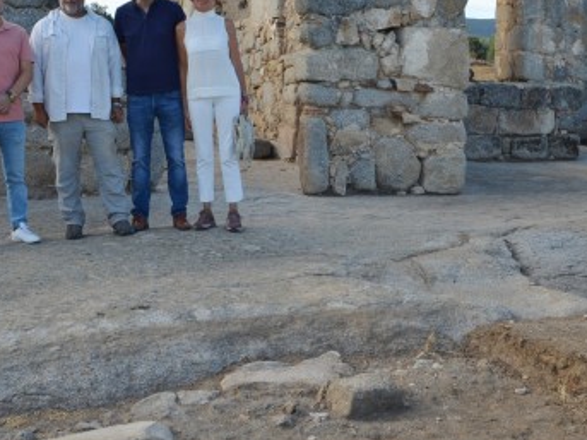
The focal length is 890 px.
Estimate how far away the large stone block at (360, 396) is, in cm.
293.4
